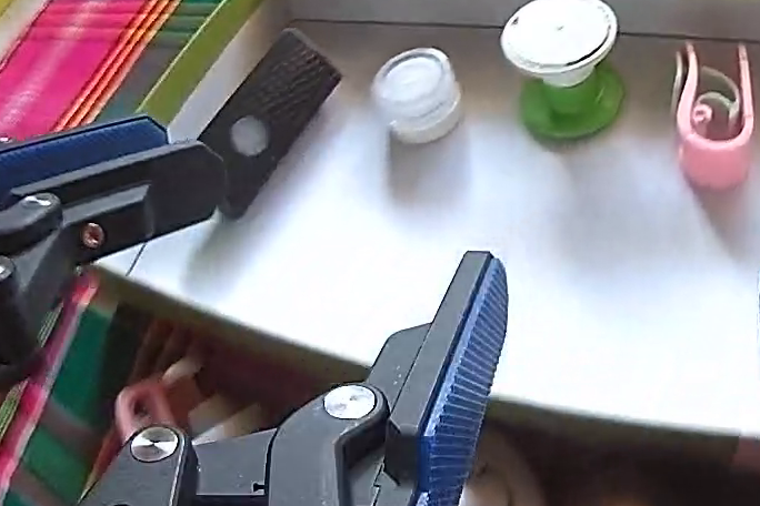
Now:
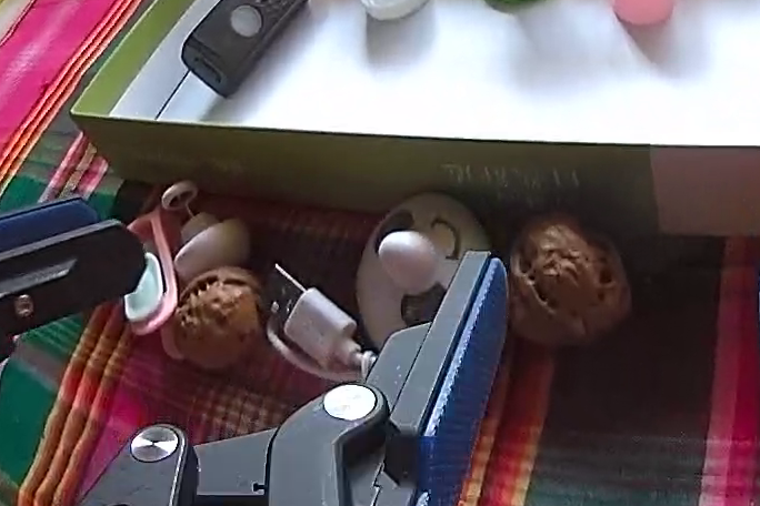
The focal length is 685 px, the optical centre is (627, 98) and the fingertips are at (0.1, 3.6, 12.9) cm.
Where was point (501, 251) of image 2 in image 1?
[555, 493]
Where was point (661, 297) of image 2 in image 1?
out of view
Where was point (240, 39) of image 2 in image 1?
[245, 158]
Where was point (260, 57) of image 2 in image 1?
[269, 174]
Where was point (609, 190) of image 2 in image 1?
[681, 453]
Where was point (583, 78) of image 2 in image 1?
[644, 256]
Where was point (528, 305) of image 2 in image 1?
out of view
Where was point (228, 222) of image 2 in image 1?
[245, 411]
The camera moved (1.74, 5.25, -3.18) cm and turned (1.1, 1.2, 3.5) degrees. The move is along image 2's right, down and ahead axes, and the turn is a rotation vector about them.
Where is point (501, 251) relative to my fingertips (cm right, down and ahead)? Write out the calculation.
Same point in image 1: (555, 493)
Lens distortion: too large to triangulate
Estimated depth ≈ 16.1 cm
Right of the camera = (x - centre x) × depth / focal length = (501 - 627) × 16.1 / 685 = -3.0 cm
Down from the camera = (y - centre y) × depth / focal length = (251 - 98) × 16.1 / 685 = 3.6 cm
From the fingertips = (right, down, depth) - fingertips = (-3.0, 3.6, 16.1) - (0.1, 3.6, 12.9) = (-3.1, 0.0, 3.2) cm
Between the fingers? no
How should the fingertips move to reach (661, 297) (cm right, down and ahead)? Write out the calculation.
Same point in image 1: out of view, so can't triangulate
Estimated depth ≈ 15.8 cm
Right of the camera = (x - centre x) × depth / focal length = (661 - 627) × 15.8 / 685 = 0.8 cm
Down from the camera = (y - centre y) × depth / focal length = (297 - 98) × 15.8 / 685 = 4.6 cm
From the fingertips = (right, down, depth) - fingertips = (0.8, 4.6, 15.8) - (0.1, 3.6, 12.9) = (0.7, 1.0, 2.9) cm
Between the fingers? no
